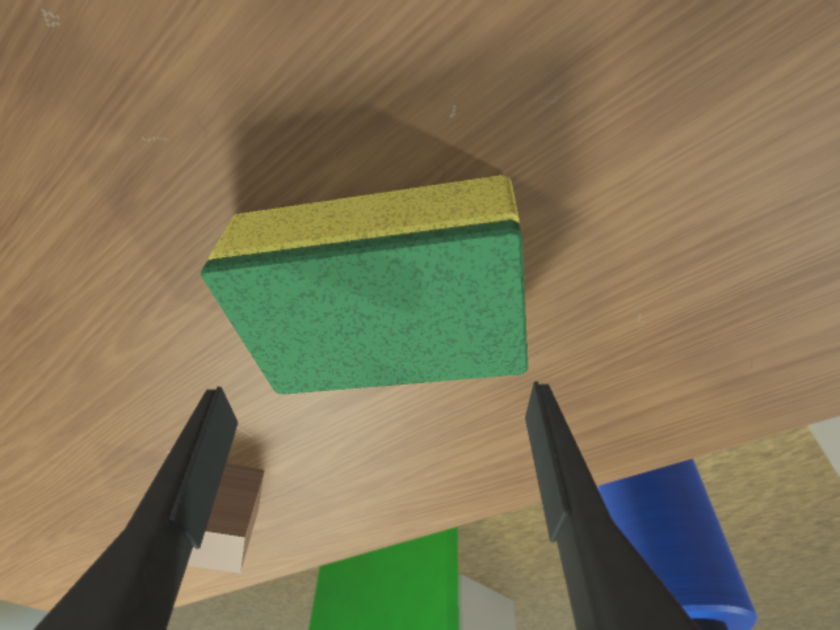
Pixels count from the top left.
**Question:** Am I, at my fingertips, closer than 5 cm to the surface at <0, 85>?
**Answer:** No.

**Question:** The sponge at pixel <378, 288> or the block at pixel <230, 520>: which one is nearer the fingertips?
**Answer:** The sponge.

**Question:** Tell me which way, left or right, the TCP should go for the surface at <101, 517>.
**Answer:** Left.

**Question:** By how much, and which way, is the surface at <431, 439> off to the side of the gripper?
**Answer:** Right: 1.7 cm.

